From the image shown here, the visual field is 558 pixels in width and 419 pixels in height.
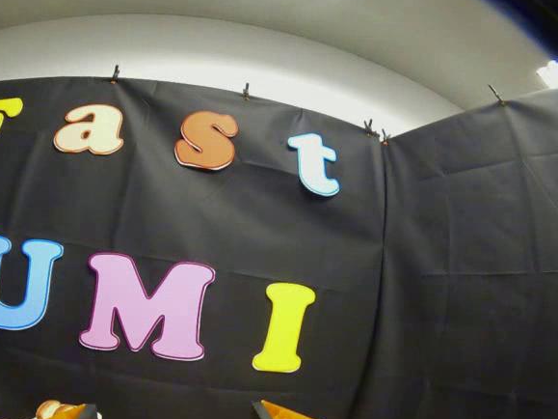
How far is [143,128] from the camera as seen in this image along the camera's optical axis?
97.7 cm

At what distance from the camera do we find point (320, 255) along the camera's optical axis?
1.079 metres

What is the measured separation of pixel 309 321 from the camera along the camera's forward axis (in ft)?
3.166

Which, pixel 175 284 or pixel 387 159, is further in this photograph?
pixel 387 159

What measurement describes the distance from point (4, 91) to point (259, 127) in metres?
1.034

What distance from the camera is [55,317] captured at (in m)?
0.640

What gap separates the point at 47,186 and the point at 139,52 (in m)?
0.855

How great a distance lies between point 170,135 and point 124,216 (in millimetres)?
381

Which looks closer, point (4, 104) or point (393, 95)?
point (4, 104)

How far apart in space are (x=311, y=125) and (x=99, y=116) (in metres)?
0.871

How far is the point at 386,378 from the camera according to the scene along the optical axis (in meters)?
0.919

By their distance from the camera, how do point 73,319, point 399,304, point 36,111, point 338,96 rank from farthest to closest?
point 338,96
point 399,304
point 36,111
point 73,319

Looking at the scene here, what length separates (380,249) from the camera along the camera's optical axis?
1223 millimetres

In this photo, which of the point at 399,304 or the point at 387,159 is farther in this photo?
the point at 387,159

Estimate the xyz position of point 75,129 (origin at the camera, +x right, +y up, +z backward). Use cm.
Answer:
(-62.2, 33.2, -83.1)

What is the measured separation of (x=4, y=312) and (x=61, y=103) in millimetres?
825

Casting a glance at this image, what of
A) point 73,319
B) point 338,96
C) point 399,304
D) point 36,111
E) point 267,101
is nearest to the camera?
point 73,319

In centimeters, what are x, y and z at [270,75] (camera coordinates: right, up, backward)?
(1.5, 77.9, -147.6)

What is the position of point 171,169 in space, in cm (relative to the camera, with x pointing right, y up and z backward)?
(-34.3, 15.7, -97.2)

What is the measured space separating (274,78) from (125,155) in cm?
93.4

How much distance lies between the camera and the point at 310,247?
3.523 feet

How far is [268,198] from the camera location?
108.2cm

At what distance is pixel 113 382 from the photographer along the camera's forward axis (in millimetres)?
640
